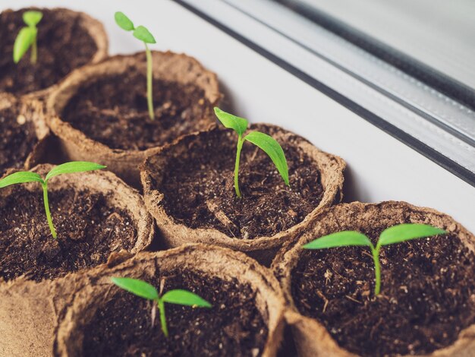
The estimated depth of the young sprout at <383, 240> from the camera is 25.8 cm.
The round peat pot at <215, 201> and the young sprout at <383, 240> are 8.6 cm apart.
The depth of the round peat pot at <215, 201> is 32.2 cm.
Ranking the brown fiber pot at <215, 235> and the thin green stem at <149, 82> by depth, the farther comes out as the thin green stem.
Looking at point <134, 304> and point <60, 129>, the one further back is point <60, 129>.
